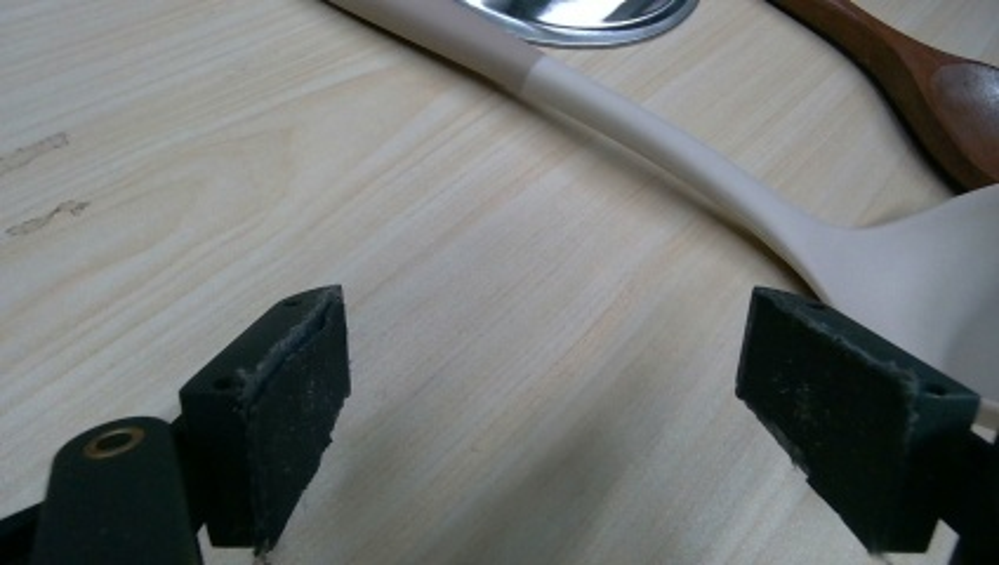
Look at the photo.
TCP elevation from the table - 2 cm
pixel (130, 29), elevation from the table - 0 cm
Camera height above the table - 12 cm
